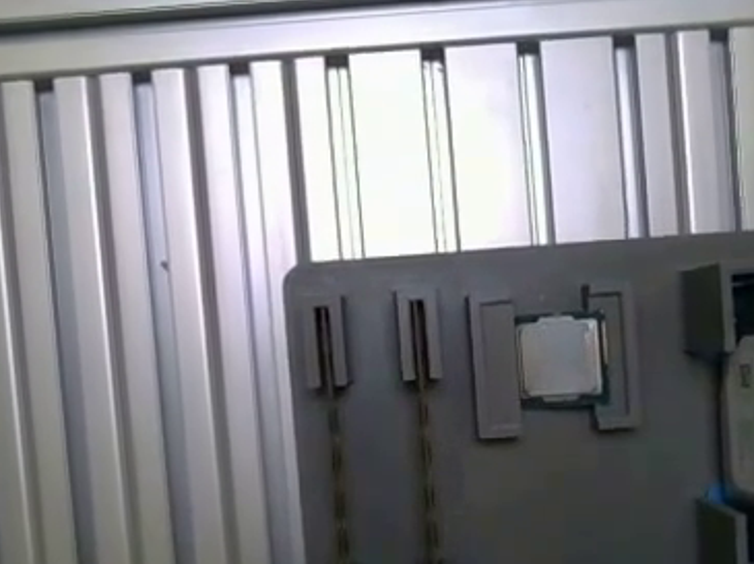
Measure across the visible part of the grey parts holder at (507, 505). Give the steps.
Actual span: about 16.8 cm
Edge pixels: (303, 508), (717, 476)
Span in the image = sqrt((717 - 303)^2 + (508 - 476)^2) = 415 px
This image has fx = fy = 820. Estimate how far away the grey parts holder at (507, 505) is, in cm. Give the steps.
Depth = focal length * actual span / span in the image = 820 * 16.8 / 415 = 33.2 cm
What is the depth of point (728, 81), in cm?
33.4
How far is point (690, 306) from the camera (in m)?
0.32
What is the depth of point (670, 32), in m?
0.33
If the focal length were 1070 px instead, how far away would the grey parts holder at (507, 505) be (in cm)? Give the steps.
Depth = focal length * actual span / span in the image = 1070 * 16.8 / 415 = 43.3 cm
